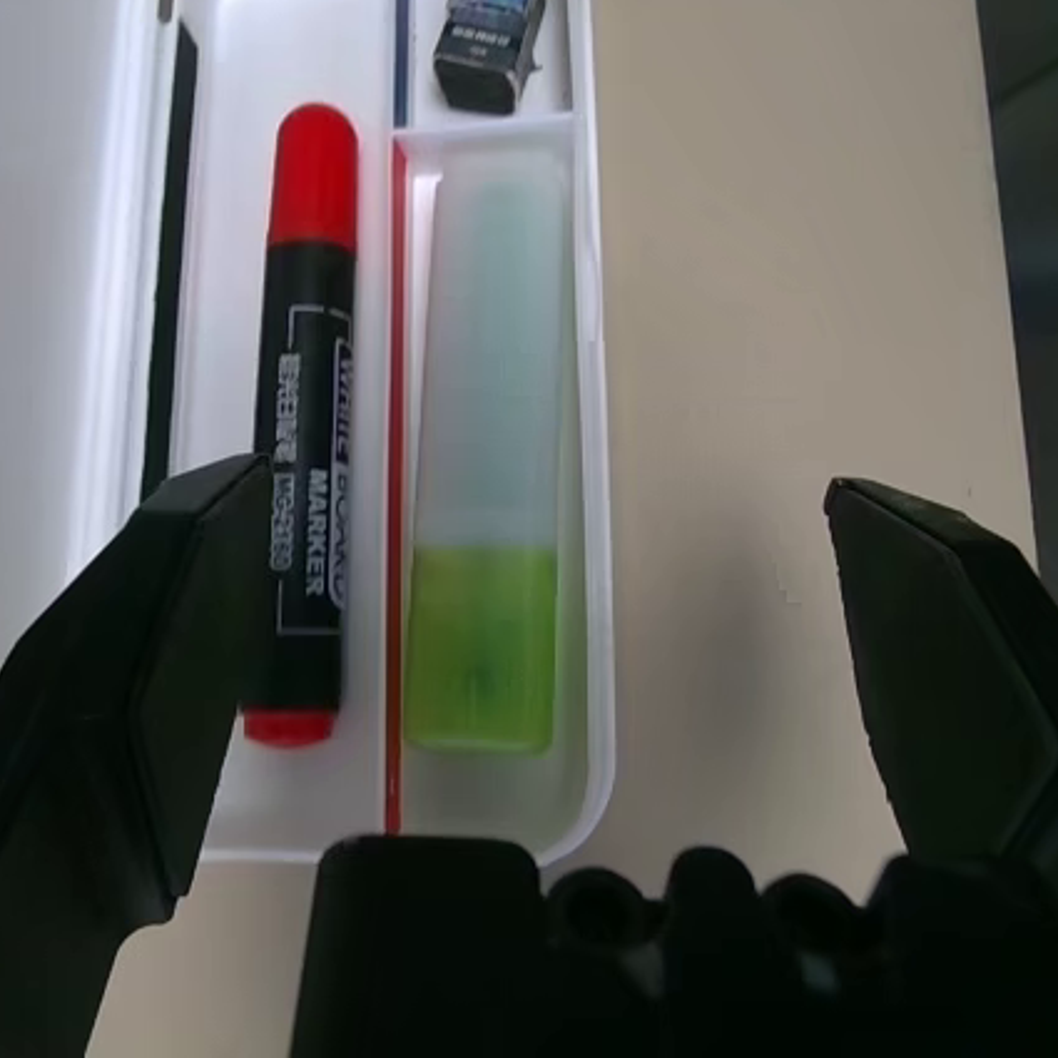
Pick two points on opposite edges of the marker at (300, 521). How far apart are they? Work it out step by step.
Real span ~ 12.4 cm
Edge pixels: (291, 746), (317, 104)
Span in pixels = sqrt((317 - 291)**2 + (746 - 104)**2) = 643 px
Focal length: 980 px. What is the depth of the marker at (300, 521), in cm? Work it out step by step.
Depth = focal length * real span / span in pixels = 980 * 12.4 / 643 = 18.9 cm
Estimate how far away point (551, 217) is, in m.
0.192
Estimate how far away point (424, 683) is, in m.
0.168
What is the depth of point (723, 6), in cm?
20.1
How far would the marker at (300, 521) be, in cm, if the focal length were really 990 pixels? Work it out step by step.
Depth = focal length * real span / span in pixels = 990 * 12.4 / 643 = 19.1 cm
